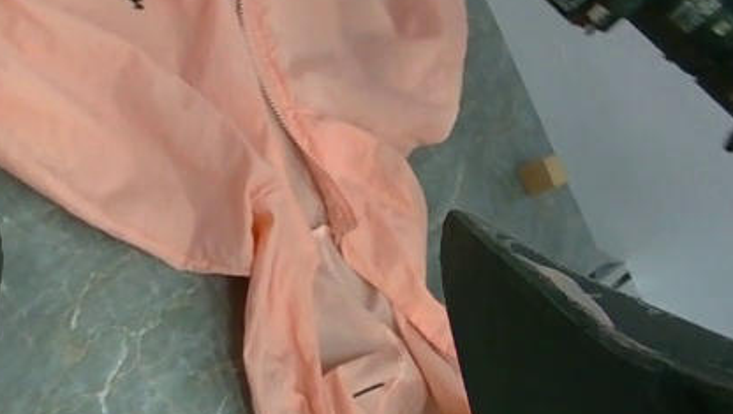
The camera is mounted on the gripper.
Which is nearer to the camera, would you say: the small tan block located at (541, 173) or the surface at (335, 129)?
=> the surface at (335, 129)
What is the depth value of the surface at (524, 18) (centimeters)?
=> approximately 89.1 centimetres
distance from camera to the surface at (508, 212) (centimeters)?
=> approximately 76.0 centimetres
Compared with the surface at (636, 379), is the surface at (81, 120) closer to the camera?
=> no
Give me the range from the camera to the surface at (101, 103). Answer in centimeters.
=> approximately 41.7 centimetres
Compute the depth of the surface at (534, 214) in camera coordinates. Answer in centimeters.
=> approximately 79.7 centimetres
